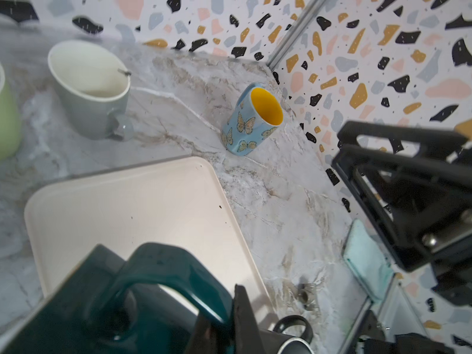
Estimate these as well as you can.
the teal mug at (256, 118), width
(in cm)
8.2
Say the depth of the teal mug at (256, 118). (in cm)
35.9
